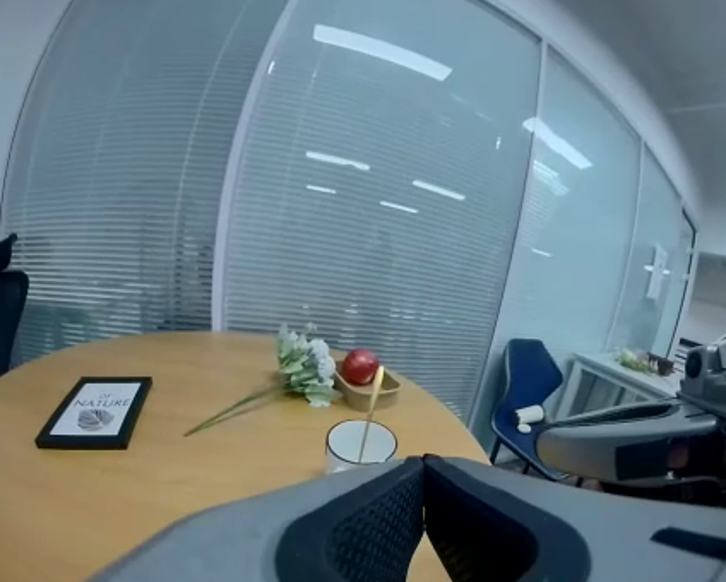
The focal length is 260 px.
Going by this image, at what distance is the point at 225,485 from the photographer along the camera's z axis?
0.248 metres

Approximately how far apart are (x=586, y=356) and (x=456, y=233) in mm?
1051

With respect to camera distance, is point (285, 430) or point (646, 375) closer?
point (285, 430)

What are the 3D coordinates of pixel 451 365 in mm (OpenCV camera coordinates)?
(367, 312, 1009)

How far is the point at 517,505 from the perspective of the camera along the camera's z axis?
48 millimetres

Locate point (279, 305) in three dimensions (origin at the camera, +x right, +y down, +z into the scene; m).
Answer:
(-0.277, 0.045, 0.862)

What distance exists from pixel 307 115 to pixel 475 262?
800 mm

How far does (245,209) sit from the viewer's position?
808 mm

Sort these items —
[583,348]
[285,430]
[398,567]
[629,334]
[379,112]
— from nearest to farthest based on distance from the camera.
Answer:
[398,567], [285,430], [379,112], [583,348], [629,334]

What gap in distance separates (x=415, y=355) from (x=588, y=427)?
0.896 metres

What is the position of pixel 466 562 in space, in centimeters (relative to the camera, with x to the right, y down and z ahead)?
(3.1, 9.2, 5.4)

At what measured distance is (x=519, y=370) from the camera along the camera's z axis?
93.0cm

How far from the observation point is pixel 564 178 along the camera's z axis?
0.991 metres

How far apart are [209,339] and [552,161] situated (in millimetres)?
1521

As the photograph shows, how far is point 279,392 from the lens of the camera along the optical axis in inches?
19.27

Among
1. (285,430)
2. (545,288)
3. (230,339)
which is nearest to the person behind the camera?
(285,430)

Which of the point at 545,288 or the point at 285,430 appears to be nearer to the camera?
the point at 285,430

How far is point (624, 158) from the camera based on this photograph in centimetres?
106.8

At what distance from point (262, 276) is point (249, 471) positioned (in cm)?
65.0

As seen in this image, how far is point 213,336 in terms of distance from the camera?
741 millimetres

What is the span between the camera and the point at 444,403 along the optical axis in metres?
1.028

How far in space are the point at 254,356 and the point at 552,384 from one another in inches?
49.82

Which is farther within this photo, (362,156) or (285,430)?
(362,156)
